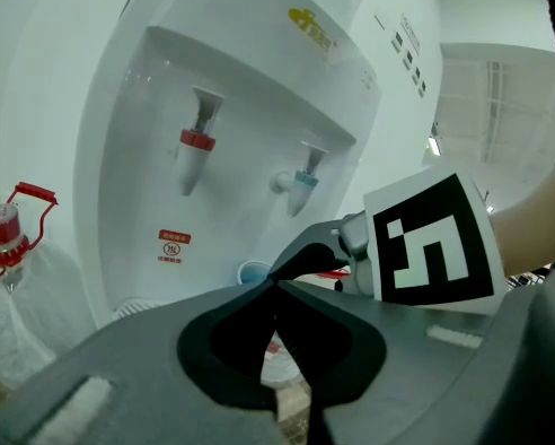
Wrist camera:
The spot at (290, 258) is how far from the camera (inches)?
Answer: 7.2 in
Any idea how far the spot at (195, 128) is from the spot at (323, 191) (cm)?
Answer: 17.4 cm
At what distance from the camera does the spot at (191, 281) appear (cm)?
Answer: 21.0 cm
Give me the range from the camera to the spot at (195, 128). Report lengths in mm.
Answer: 95 mm
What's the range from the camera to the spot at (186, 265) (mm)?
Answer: 196 mm
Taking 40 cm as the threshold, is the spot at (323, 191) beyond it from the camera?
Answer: no
